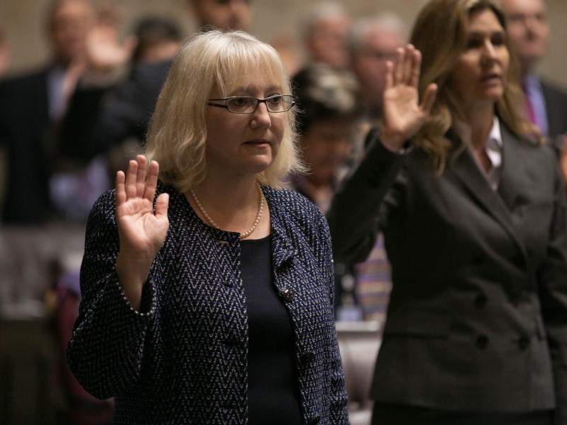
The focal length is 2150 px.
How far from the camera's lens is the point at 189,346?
14.9 ft

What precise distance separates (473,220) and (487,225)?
0.04 metres

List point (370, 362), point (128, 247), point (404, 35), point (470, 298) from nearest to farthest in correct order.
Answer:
point (128, 247) < point (470, 298) < point (370, 362) < point (404, 35)

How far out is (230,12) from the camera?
9203 millimetres

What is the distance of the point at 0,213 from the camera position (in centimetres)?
1327

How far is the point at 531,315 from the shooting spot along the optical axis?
6044 millimetres

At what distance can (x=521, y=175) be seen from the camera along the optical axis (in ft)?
20.3

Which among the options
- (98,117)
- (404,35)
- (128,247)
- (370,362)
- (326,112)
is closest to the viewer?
(128,247)

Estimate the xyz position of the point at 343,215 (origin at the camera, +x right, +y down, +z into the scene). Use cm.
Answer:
(17, 1, 598)

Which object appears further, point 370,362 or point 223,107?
point 370,362

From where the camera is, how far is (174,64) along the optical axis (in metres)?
4.98

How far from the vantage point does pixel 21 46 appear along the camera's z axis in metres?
17.5

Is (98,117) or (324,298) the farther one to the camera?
(98,117)

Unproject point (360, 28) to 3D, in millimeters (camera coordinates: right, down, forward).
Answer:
(447, -1073, 12556)

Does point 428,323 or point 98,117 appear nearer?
point 428,323

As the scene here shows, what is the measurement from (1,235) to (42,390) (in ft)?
3.54

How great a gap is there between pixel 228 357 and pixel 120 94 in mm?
4998

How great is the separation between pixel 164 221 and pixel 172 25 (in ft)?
26.3

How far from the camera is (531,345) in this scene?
599 centimetres

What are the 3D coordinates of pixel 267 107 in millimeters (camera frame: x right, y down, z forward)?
(-37, -237, 4848)

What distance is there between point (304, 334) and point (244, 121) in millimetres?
495

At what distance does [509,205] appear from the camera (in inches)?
240

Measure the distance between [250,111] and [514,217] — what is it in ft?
4.83
